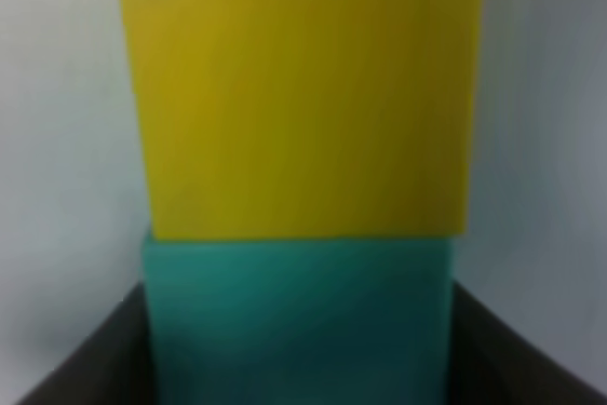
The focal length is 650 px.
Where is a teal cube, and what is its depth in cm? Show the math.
Location: (299, 320)
Endpoints: (149, 321), (449, 321)
Size in pixels = 449 - 149 = 300 px
True size ~ 4.3 cm
Depth = focal length * true size / size in pixels = 650 * 4.3 / 300 = 9.3 cm
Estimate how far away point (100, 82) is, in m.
0.119
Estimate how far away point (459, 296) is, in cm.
10.5
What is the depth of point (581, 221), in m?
0.130
